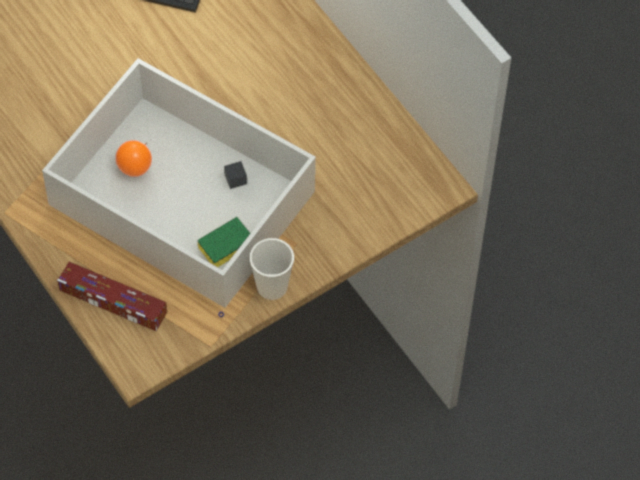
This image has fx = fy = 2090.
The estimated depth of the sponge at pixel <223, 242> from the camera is 3.84 m.
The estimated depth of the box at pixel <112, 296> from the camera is 3.76 m.
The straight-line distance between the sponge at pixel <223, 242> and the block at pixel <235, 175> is 0.14 m.
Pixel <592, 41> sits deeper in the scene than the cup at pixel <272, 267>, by 1.42 m.
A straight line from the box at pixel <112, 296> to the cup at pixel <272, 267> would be 0.30 m long.
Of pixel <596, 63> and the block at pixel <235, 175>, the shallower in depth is the block at pixel <235, 175>.
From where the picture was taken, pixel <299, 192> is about 3.85 m away.
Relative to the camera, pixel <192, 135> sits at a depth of 3.99 m.
